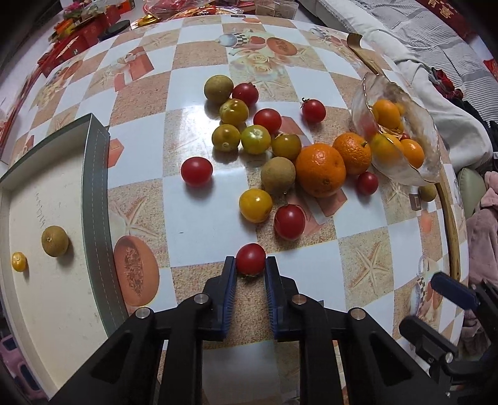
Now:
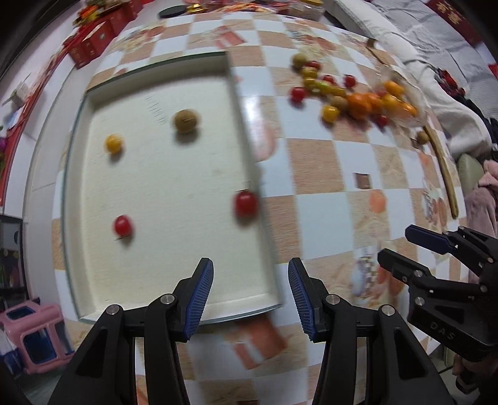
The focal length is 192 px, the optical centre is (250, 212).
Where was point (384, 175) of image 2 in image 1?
[354, 290]
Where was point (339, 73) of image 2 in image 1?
[297, 95]
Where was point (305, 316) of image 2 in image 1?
on the gripper
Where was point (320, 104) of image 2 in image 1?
[246, 177]
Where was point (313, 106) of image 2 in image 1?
[233, 184]
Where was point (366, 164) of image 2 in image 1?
[322, 284]
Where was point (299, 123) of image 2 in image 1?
[197, 232]
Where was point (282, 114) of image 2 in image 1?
[168, 218]
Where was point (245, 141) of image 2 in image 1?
[106, 292]
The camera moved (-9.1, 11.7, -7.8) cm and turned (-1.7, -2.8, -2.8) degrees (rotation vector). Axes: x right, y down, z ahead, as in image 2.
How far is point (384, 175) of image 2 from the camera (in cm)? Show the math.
Same point in image 1: (354, 290)
Lens distortion: too large to triangulate
Depth ≈ 21.2 cm
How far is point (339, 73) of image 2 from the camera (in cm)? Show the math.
Same point in image 1: (297, 95)
Lens distortion: too large to triangulate
Depth ≈ 24.0 cm
